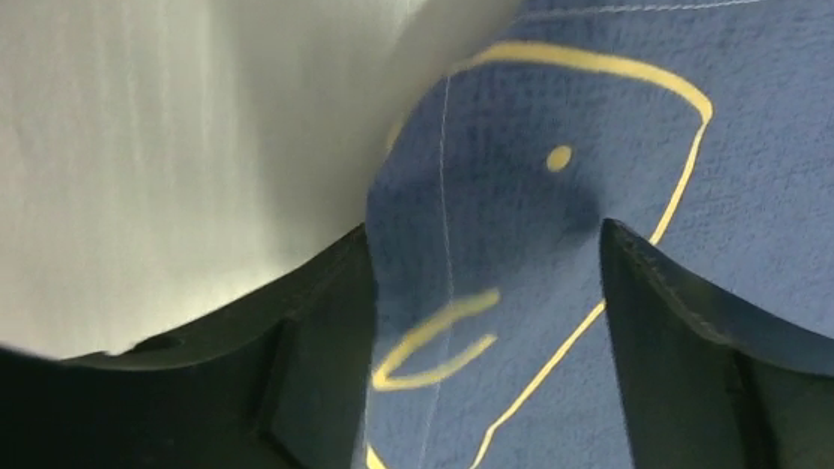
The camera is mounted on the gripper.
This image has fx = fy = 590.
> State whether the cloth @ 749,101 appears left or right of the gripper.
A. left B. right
B
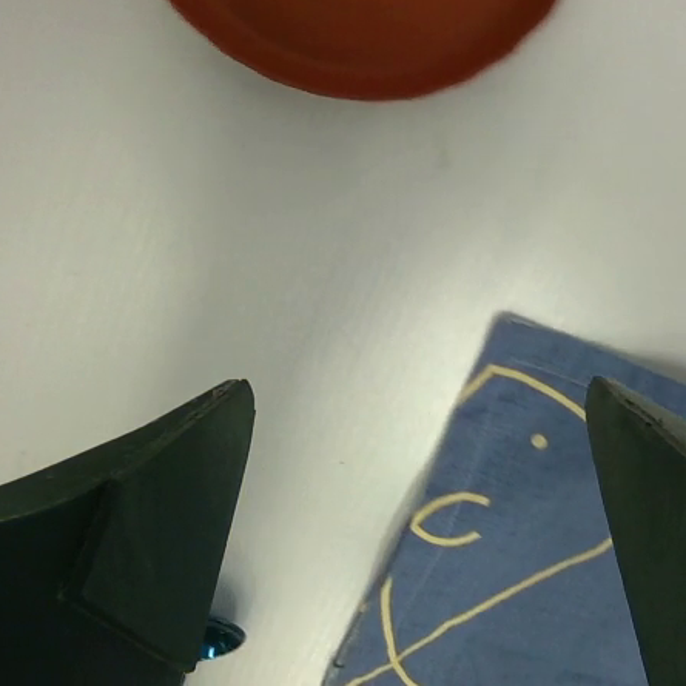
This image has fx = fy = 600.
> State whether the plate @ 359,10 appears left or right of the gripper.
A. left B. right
A
